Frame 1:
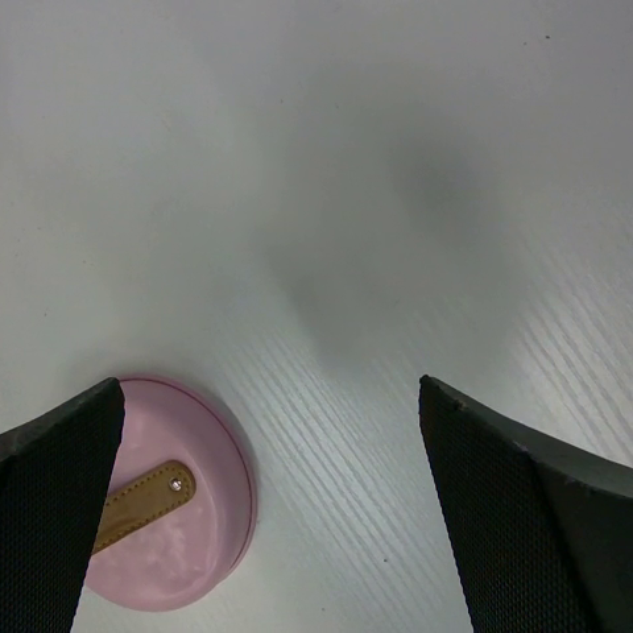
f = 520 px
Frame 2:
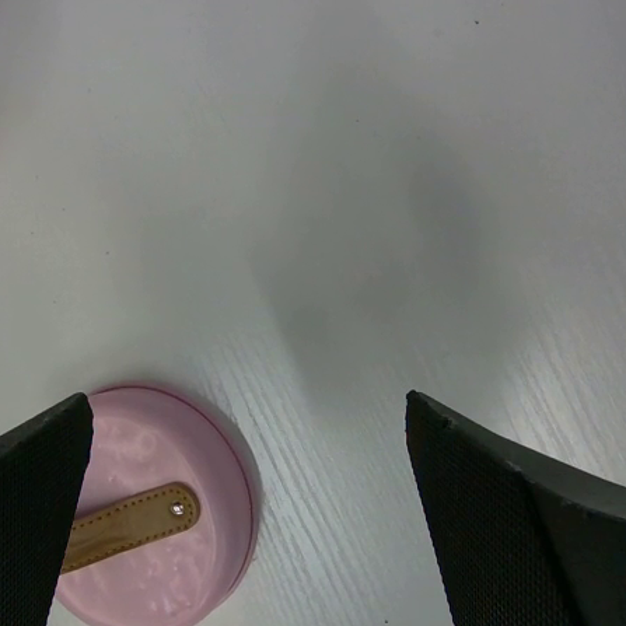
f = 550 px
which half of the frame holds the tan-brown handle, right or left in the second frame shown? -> left
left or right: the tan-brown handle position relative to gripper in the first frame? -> left
